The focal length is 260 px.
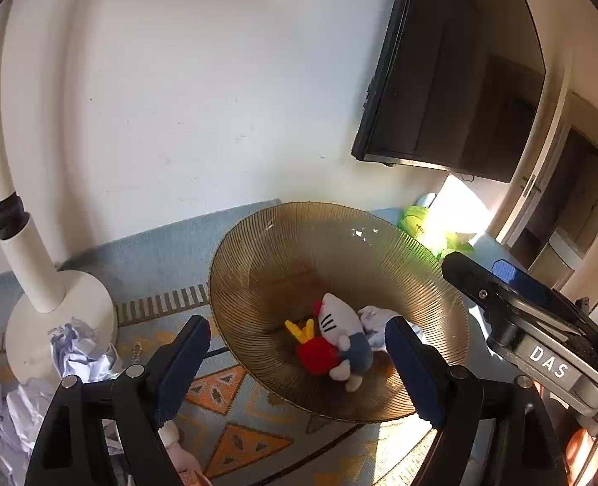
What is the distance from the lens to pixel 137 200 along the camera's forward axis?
0.831 feet

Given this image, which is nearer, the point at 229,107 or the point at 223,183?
the point at 229,107

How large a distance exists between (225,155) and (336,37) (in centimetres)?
20.8

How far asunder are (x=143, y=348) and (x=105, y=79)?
263 mm

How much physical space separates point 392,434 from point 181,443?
0.629 feet

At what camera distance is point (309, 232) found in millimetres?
326

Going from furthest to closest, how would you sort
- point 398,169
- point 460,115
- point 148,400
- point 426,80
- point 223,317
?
1. point 398,169
2. point 460,115
3. point 426,80
4. point 223,317
5. point 148,400

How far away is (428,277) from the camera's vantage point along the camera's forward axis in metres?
0.285

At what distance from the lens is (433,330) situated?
24.6cm

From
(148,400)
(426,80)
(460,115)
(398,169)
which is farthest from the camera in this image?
(398,169)

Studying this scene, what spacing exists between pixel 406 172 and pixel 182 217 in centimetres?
44.4

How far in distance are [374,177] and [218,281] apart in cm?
35.8

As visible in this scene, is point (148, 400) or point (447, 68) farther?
point (447, 68)

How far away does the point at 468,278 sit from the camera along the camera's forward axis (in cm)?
11.4

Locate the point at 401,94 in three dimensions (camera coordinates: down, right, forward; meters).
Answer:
(-0.159, 0.109, 0.225)

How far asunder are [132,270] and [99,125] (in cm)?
17.2

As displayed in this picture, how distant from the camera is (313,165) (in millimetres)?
365

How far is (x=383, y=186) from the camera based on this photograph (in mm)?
488

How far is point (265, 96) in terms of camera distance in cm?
26.0

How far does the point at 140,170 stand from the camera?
23.4 cm

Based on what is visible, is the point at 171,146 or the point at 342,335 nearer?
the point at 342,335

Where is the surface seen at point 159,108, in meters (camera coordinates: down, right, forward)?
(-0.137, -0.140, 0.205)

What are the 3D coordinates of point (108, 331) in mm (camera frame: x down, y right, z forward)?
(83, -181, 184)
